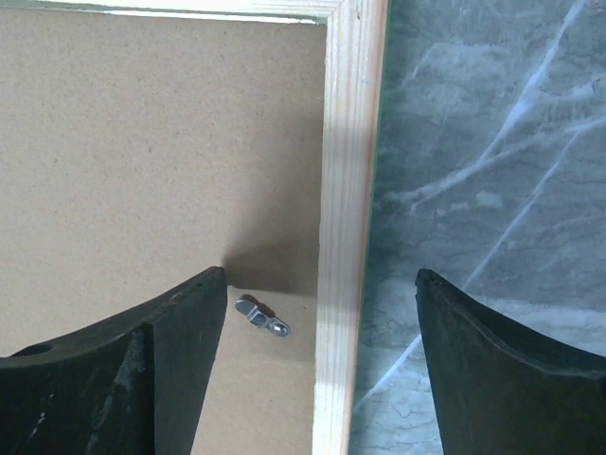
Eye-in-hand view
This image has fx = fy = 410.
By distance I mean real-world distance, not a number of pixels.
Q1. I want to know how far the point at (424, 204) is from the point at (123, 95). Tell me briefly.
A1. It comes to 11.0 cm.

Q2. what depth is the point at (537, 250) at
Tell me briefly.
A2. Somewhere near 13.5 cm.

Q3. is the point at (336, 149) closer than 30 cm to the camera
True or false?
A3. true

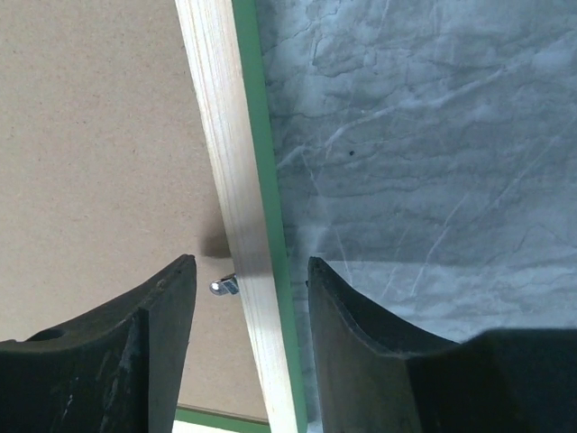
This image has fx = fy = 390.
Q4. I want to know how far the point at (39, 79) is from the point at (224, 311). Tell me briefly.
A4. It comes to 12.3 cm.

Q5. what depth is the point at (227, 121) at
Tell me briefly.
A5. Somewhere near 12.1 cm.

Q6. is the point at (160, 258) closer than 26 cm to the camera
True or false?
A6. true

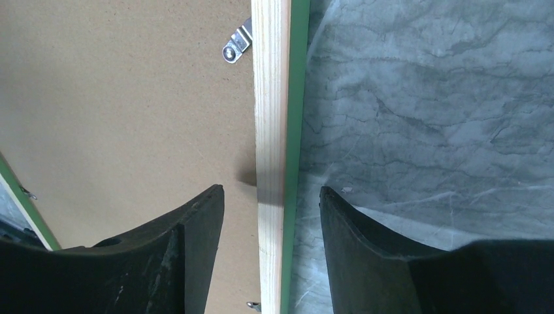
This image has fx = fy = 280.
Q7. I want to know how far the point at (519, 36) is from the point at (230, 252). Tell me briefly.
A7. It comes to 19.8 cm.

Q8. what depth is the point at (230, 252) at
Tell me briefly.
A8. Somewhere near 20.9 cm.

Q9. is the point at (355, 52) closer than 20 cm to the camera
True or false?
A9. true

